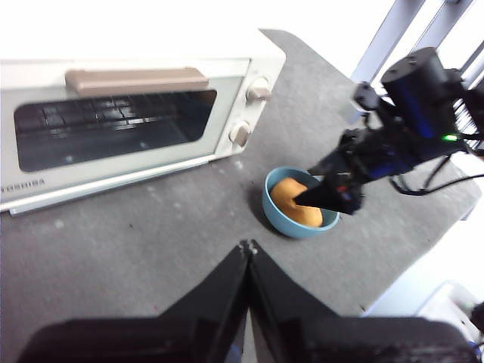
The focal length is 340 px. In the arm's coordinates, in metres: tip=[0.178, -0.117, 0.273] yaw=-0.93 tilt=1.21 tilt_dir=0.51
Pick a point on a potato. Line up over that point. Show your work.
Potato: at (289, 197)
Going straight down, the gripper lands: below the picture
Gap right in the picture ≈ 0.139 m
Gap up in the picture ≈ 0.285 m
Picture right, in the arm's axes = (cos(yaw), sin(yaw)) = (cos(-0.93), sin(-0.93)) = (0.598, -0.802)
Picture up, in the arm's axes = (-sin(yaw), cos(yaw)) = (0.802, 0.598)
Move = gap right * picture right + gap up * picture up = 0.139 * (0.598, -0.802) + 0.285 * (0.802, 0.598) = (0.312, 0.059) m
New position = tip + move = (0.178, -0.117) + (0.312, 0.059) = (0.490, -0.058) m
Distance to move = sqrt(0.312^2 + 0.059^2) = 0.318 m
Already lined up (within 0.02 m)? 0.318 >= 0.02, so no
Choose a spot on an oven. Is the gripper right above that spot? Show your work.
Oven: at (113, 160)
Going straight down, the gripper lands: below the picture
Gap right in the picture ≈ -0.103 m
Gap up in the picture ≈ 0.254 m
Picture right, in the arm's axes = (cos(yaw), sin(yaw)) = (cos(-0.93), sin(-0.93)) = (0.598, -0.802)
Picture up, in the arm's axes = (-sin(yaw), cos(yaw)) = (0.802, 0.598)
Move = gap right * picture right + gap up * picture up = -0.103 * (0.598, -0.802) + 0.254 * (0.802, 0.598) = (0.142, 0.234) m
New position = tip + move = (0.178, -0.117) + (0.142, 0.234) = (0.320, 0.117) m
Distance to move = sqrt(0.142^2 + 0.234^2) = 0.274 m
Lined up (within 0.02 m)? 0.274 >= 0.02, so no
